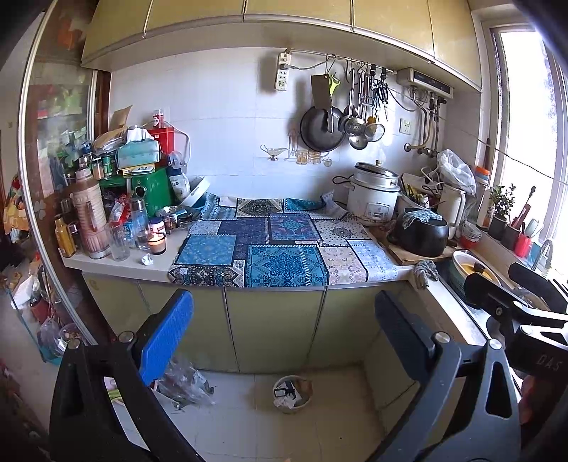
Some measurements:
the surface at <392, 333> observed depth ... 9 centimetres
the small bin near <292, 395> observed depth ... 74 centimetres
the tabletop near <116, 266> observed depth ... 58 centimetres
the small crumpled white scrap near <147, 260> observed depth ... 60 centimetres
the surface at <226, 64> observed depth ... 78 centimetres
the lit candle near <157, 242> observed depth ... 65 centimetres
